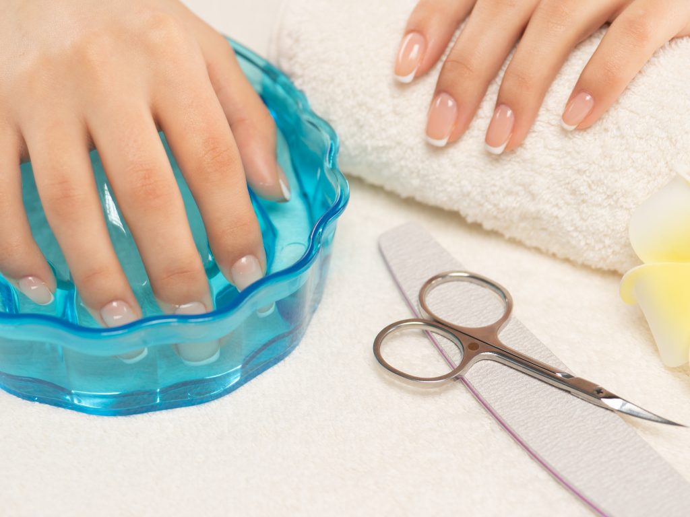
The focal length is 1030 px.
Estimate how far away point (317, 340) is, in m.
0.298
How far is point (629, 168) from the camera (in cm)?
30.5
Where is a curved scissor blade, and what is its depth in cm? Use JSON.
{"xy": [636, 410], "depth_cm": 26.5}
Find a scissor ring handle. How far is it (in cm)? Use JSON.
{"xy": [472, 279], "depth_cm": 31.3}
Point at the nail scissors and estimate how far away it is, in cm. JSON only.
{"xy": [495, 348], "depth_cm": 28.5}
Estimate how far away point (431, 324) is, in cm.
29.4
